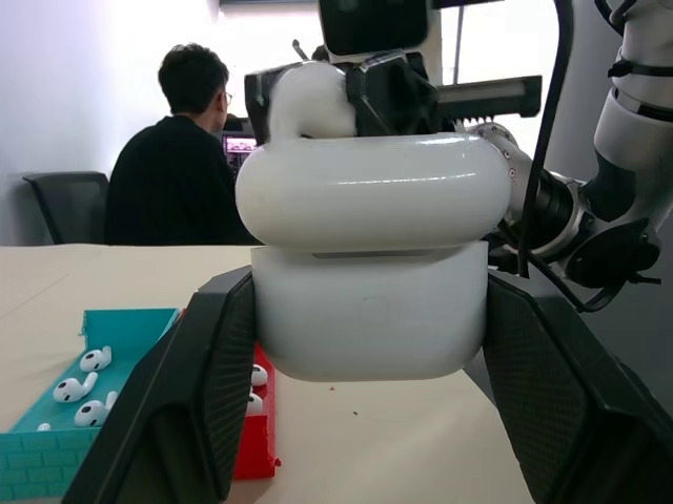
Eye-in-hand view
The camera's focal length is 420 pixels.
The distance between the lens and the spot at pixel 20,307 is 41.1 centimeters.
Taking depth into account, the spot at pixel 576,225 and the spot at pixel 465,187 are 28.0 centimeters apart.
The Euclidean distance from the spot at pixel 265,158 to the spot at pixel 475,243 measures 4.5 centimeters.
The spot at pixel 447,188 is at a depth of 7.4 centimeters.
The spot at pixel 475,243 appears at a camera distance of 8.4 centimeters.
The spot at pixel 465,187 has a depth from the camera of 7.4 centimeters.
Seen from the camera, the spot at pixel 265,158 lies at a depth of 7.8 centimeters.
Comparing how far the spot at pixel 294,87 and the spot at pixel 576,225 are from the camera, the nearer is the spot at pixel 294,87.
